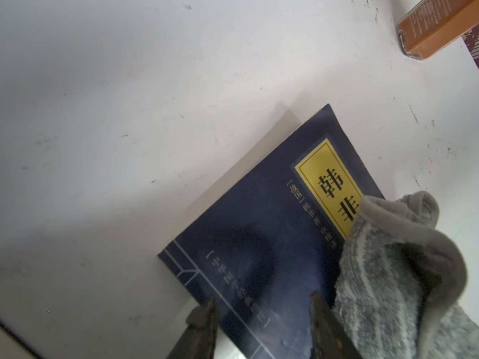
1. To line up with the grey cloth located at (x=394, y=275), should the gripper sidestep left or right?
right
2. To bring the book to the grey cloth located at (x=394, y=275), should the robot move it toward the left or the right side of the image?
right
